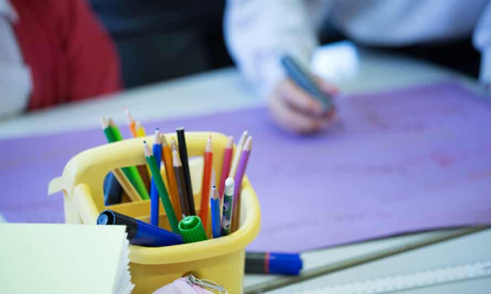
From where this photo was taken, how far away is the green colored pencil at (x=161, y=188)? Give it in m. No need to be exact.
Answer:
approximately 0.56 metres
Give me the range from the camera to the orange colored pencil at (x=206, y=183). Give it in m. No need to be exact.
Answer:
approximately 0.59 metres
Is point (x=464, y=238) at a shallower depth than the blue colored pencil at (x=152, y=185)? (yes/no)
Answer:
no
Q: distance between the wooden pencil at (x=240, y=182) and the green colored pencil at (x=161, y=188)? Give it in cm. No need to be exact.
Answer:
approximately 8 centimetres
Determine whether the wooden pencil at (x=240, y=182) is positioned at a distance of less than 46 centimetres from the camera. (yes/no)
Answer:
no
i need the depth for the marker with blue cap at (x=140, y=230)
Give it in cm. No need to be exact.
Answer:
approximately 52 centimetres
